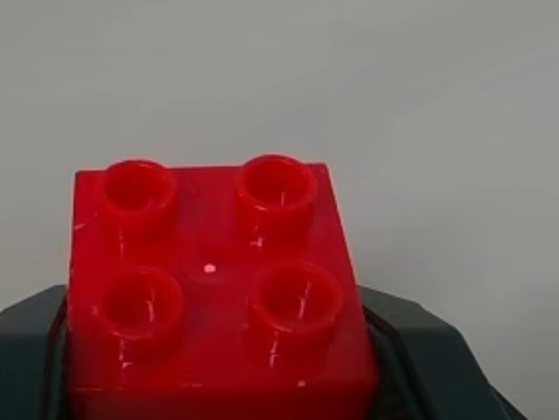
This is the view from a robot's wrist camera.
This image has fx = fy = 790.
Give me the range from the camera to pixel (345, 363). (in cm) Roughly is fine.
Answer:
Roughly 8 centimetres
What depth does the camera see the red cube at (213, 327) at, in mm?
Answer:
Roughly 77 millimetres
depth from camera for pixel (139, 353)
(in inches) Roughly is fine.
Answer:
Roughly 3 inches
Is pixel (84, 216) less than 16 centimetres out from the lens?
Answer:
Yep
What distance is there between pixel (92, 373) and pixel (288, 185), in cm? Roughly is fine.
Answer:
Roughly 3 centimetres
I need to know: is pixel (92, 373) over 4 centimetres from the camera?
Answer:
Yep
